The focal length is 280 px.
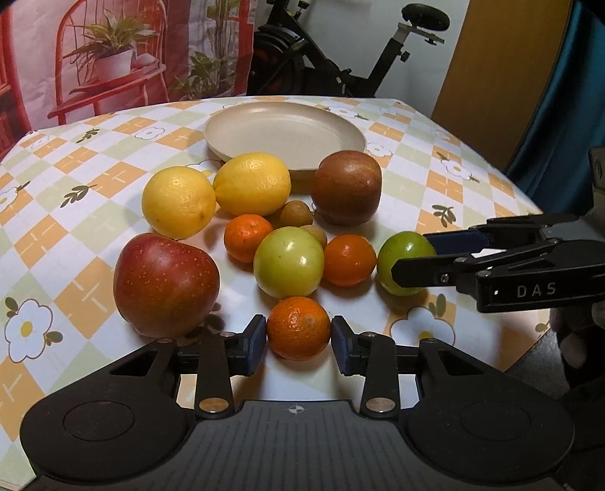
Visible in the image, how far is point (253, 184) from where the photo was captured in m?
0.214

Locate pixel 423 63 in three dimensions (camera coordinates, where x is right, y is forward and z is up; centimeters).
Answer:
(63.9, 108.2, 97.5)

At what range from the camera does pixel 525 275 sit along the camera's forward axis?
9.8 centimetres

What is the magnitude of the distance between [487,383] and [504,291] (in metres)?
0.067

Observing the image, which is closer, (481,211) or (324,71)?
(481,211)

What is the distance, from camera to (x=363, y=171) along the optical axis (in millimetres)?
217

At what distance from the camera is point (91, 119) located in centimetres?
36.8

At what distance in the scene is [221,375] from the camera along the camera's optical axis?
0.249ft

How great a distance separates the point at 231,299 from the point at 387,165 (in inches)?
10.56

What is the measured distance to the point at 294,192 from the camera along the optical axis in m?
0.275

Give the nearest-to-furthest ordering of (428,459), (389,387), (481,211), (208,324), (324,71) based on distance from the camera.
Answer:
(428,459) < (389,387) < (208,324) < (481,211) < (324,71)

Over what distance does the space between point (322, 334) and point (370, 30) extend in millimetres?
1543

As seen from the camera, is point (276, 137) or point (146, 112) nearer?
point (276, 137)

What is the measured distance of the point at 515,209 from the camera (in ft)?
1.118

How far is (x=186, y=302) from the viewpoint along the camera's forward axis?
0.452 ft

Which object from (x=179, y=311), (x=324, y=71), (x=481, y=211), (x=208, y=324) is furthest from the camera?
(x=324, y=71)

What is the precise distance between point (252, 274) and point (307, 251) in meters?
0.054

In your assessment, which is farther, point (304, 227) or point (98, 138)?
point (98, 138)

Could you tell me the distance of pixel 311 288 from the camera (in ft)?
0.576

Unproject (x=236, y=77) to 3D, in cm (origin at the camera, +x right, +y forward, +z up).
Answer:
(-28.5, 111.0, 82.9)

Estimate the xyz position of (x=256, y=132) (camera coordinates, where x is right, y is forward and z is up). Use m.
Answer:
(-0.053, 0.344, 0.162)

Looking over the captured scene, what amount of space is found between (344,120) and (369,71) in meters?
1.194

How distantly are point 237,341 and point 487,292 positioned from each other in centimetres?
11.7
